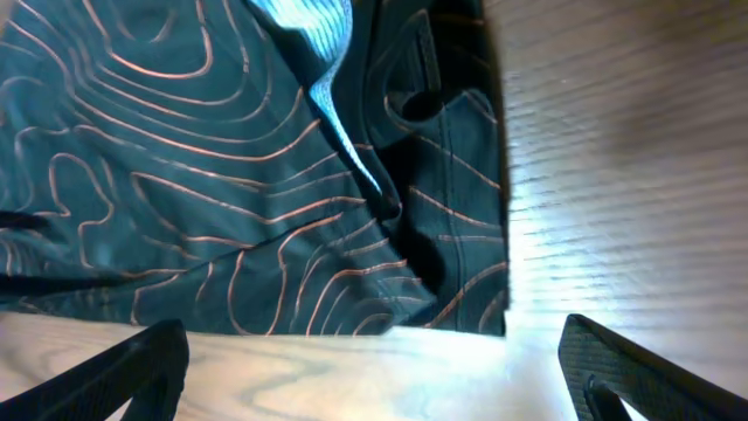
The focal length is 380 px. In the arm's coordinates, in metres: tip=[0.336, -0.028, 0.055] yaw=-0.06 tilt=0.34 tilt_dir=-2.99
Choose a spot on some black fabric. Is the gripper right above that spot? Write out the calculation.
Black fabric: at (195, 214)
Going straight down, the gripper lands at: (422, 231)
Gap right in the image ≈ -0.111 m
Gap up in the image ≈ -0.015 m (as if seen from straight overhead; perspective puts the point's pixel above the landing spot)
Image right, in the arm's axes = (cos(yaw), sin(yaw)) = (cos(-0.06), sin(-0.06)) = (0.998, -0.060)
Image up, in the arm's axes = (-sin(yaw), cos(yaw)) = (0.060, 0.998)
Move = gap right * image right + gap up * image up = -0.111 * (0.998, -0.060) + (-0.015) * (0.060, 0.998) = (-0.112, -0.008) m
Target = tip + move = (0.336, -0.028) + (-0.112, -0.008) = (0.224, -0.036) m
Length of the move = sqrt((-0.112)^2 + (-0.008)^2) = 0.112 m
Lined up (within 0.02 m)? 0.112 >= 0.02, so no
